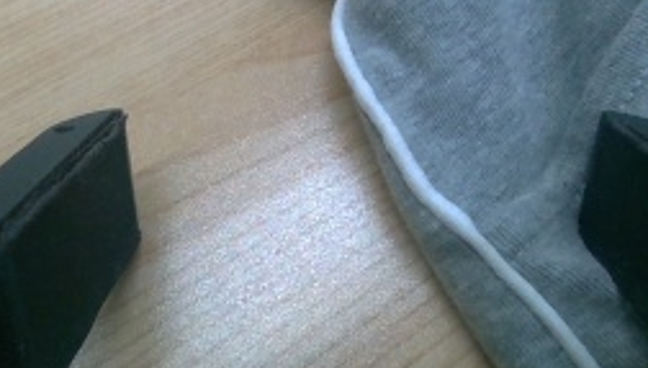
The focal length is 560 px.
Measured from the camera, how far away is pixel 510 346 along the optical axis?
90mm

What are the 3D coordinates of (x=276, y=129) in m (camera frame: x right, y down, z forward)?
(-0.009, -0.011, 0.111)

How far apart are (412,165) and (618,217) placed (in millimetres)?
32

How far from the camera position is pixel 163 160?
4.26 inches

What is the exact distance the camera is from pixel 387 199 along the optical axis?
10.7 cm

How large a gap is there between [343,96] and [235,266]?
4.1cm

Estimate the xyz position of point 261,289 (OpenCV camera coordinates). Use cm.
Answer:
(-1.1, 1.9, 10.0)

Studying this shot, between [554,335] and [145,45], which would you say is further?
[145,45]

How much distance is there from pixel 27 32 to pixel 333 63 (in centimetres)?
6.6

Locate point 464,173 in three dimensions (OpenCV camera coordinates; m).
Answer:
(0.024, -0.002, 0.097)

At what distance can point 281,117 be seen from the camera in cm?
11.2

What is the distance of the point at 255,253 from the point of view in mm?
102

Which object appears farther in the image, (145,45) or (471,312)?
(145,45)

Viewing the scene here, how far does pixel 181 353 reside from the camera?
9.5cm

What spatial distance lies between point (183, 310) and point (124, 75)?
50 mm

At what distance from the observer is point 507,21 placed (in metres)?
0.105

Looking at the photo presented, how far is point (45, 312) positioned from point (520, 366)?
0.228ft

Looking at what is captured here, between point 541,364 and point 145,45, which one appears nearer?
point 541,364

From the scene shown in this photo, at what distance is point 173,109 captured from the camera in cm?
11.2

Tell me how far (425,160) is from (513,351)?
3.4cm

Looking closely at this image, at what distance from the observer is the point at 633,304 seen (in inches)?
3.23
